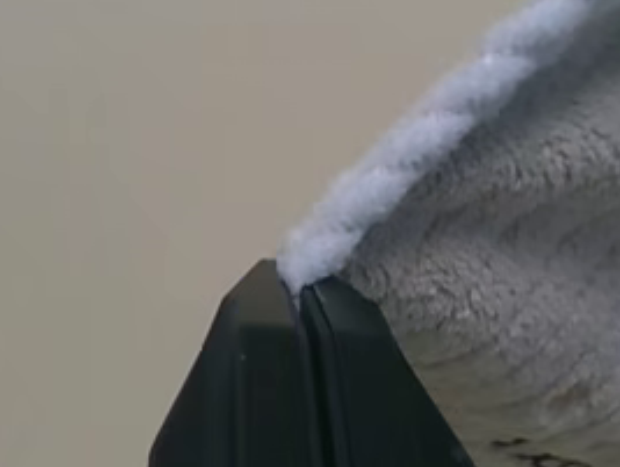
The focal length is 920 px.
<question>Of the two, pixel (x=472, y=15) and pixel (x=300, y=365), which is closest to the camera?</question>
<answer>pixel (x=300, y=365)</answer>
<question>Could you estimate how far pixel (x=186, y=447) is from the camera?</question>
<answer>around 3.7 inches</answer>
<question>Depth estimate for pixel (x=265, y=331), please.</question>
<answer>around 4.2 inches</answer>
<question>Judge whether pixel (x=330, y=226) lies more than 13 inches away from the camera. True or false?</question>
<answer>false</answer>
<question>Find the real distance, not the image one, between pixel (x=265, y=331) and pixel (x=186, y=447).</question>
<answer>around 0.7 inches</answer>
